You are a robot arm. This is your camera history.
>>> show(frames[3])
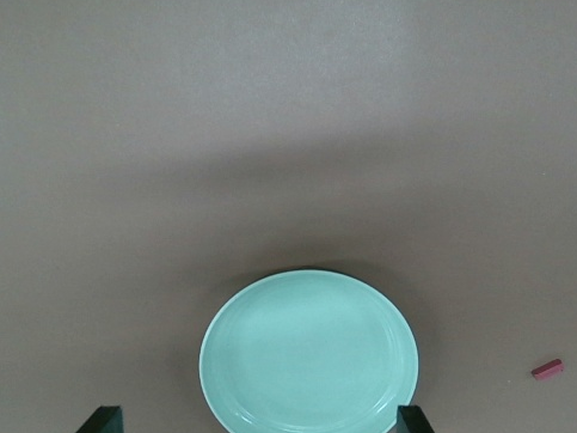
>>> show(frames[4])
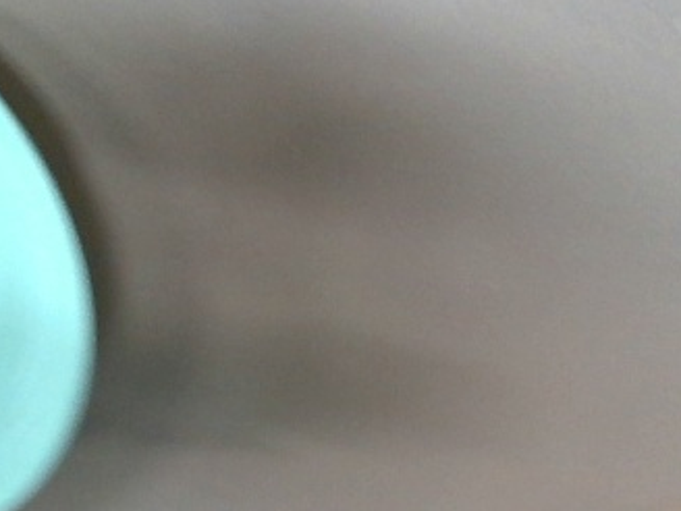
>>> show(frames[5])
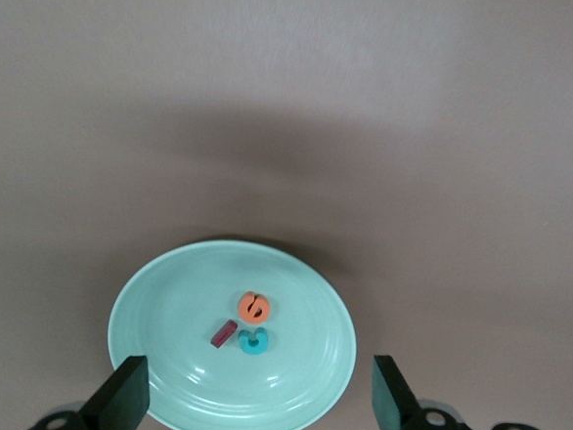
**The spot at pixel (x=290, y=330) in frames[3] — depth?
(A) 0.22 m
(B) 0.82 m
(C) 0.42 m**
(C)

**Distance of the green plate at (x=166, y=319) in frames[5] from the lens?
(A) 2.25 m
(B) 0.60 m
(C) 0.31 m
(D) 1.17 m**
(C)

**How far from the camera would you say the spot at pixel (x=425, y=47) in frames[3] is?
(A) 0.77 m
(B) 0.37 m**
(B)

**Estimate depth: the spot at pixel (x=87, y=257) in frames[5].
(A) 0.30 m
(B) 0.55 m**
(A)

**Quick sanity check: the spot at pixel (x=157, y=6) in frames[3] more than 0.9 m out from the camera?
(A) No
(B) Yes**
(A)

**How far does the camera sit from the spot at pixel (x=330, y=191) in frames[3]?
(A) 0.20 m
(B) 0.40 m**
(B)

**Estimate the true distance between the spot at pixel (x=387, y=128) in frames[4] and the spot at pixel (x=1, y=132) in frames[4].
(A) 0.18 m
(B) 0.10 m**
(B)

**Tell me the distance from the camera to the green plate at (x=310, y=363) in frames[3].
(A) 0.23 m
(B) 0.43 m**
(B)

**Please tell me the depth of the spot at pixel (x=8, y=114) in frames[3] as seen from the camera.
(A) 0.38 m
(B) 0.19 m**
(A)

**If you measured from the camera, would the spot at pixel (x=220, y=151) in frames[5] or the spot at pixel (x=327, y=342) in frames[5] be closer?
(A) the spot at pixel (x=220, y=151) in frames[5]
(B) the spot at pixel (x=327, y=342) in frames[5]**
(A)

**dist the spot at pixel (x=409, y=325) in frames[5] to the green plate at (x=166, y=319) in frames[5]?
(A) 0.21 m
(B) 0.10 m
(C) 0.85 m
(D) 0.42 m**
(A)

